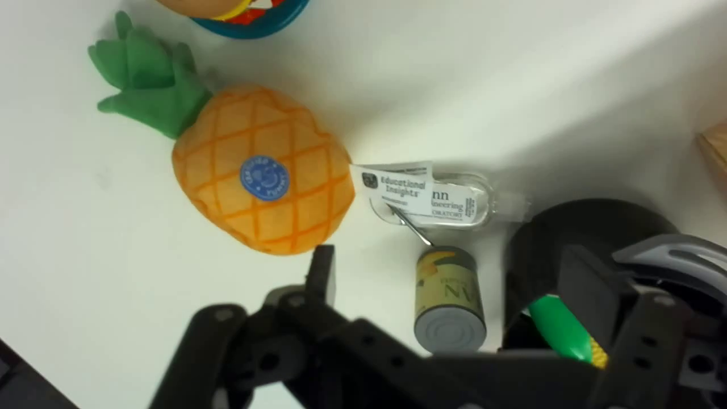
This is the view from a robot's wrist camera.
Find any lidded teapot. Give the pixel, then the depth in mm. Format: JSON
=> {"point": null, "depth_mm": null}
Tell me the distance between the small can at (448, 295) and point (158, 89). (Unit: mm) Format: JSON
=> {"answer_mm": 202}
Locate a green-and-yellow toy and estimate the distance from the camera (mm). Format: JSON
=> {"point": [562, 329], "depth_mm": 255}
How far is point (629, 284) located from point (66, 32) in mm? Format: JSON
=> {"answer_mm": 324}
